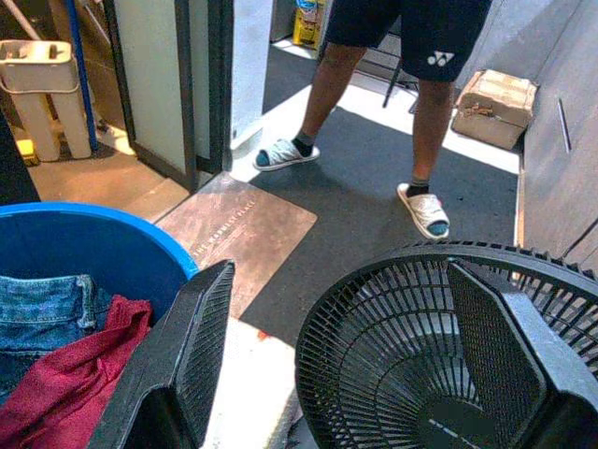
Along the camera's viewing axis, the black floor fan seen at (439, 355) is 32 cm out.
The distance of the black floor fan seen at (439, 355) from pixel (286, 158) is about 111 cm.
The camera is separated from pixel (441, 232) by 123 cm.
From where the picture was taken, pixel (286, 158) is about 136 cm away.
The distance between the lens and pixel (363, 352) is 36 cm.
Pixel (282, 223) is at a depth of 117 cm.
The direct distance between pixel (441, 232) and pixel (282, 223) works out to 51 cm.
